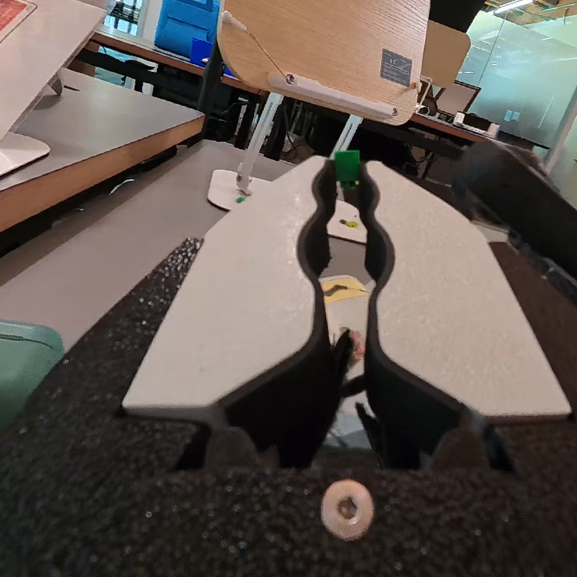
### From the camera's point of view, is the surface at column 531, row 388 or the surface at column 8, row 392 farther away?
The surface at column 8, row 392

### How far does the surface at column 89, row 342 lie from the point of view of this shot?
0.08 metres

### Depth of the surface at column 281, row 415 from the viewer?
0.08 metres

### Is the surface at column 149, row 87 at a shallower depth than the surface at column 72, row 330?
Nope

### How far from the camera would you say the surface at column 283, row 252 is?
0.09 metres

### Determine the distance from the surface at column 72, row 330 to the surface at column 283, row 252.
0.23 metres

